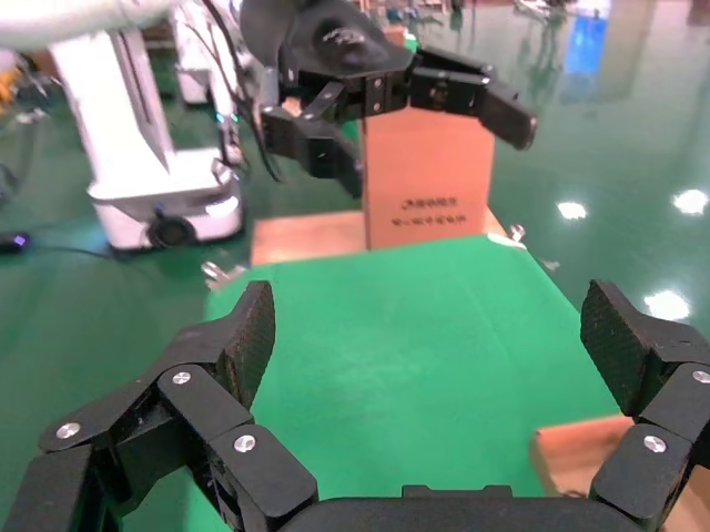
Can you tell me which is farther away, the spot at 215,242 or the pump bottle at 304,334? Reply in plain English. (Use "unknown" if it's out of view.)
unknown
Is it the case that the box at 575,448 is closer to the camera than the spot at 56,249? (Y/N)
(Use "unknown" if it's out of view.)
Y.
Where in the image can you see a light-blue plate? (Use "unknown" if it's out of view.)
unknown
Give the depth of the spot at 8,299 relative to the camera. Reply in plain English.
Approximately 6.1 feet.
